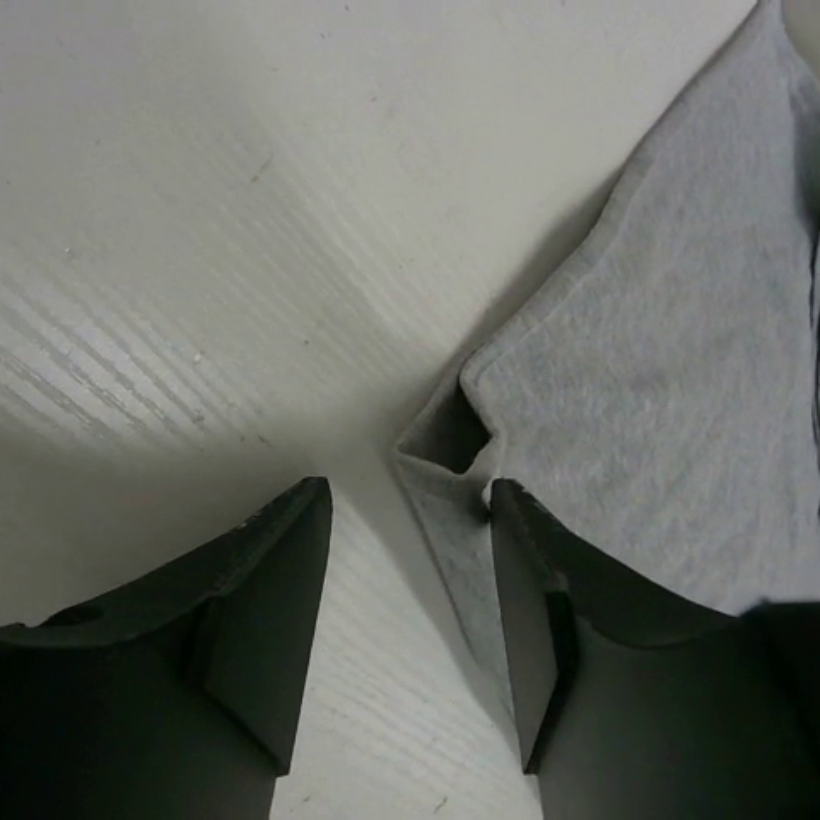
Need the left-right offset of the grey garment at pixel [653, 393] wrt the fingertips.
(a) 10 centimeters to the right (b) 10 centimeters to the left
a
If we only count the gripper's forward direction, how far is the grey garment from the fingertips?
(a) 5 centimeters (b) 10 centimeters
b
